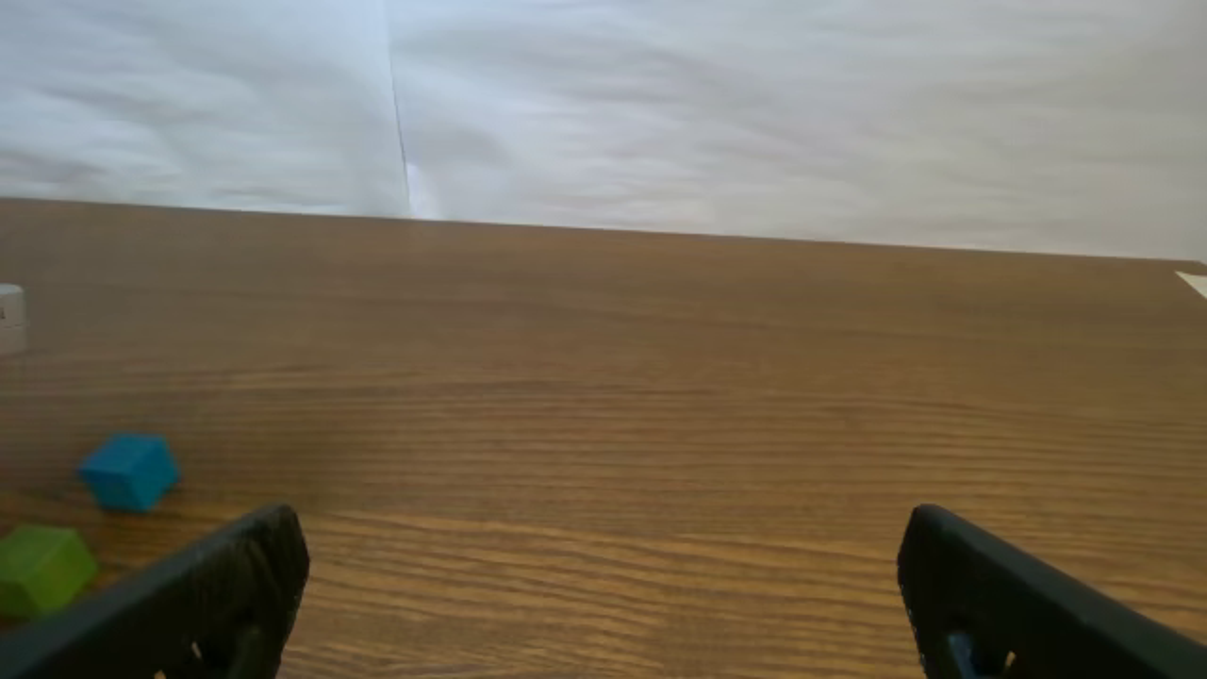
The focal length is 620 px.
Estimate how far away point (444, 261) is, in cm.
56.5
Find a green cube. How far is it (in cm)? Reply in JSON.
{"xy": [48, 564], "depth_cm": 25.5}
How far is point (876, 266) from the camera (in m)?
0.58
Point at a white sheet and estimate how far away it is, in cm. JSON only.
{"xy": [957, 123], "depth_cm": 55.7}
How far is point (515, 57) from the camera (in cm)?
55.3
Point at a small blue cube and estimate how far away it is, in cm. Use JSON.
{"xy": [127, 472], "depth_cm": 30.2}
